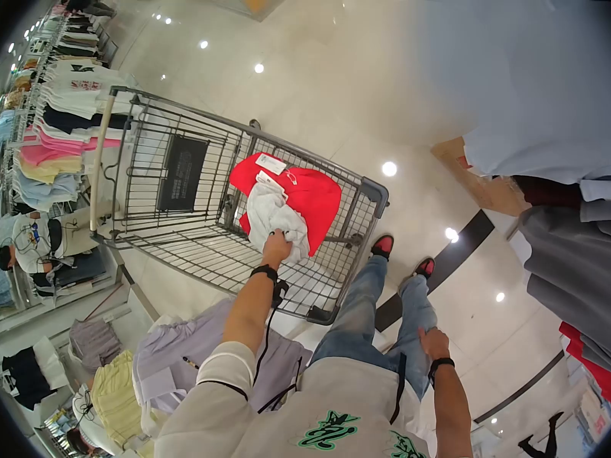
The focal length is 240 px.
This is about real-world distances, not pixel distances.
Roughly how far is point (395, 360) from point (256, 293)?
0.43 metres

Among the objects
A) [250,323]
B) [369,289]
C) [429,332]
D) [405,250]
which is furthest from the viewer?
[405,250]

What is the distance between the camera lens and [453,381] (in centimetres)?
37.2

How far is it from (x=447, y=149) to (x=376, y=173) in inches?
17.99

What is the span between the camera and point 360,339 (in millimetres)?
570

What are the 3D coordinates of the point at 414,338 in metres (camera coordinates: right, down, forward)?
(0.324, 0.332, 0.593)

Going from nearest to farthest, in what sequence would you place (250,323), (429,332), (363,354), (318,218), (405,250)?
(250,323) → (363,354) → (429,332) → (318,218) → (405,250)

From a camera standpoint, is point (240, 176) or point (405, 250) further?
point (405, 250)

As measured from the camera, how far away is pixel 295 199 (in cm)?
77.6

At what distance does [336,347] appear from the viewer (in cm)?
53.8

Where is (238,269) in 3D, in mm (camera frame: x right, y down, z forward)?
(-196, 118, 662)

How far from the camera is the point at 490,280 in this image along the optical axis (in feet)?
3.08

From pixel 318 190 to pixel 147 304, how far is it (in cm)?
208.4

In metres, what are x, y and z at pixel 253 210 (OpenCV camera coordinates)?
(-0.171, -0.060, 0.765)

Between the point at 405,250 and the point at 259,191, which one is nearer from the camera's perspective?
the point at 259,191

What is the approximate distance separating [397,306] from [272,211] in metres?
0.93

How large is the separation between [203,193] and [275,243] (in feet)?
1.25

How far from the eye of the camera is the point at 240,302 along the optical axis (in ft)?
1.33

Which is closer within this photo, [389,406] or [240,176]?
[389,406]

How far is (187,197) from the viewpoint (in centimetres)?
74.4

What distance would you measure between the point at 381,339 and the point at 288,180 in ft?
3.22

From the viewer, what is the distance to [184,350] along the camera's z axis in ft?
1.78

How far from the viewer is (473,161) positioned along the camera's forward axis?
1.422 feet
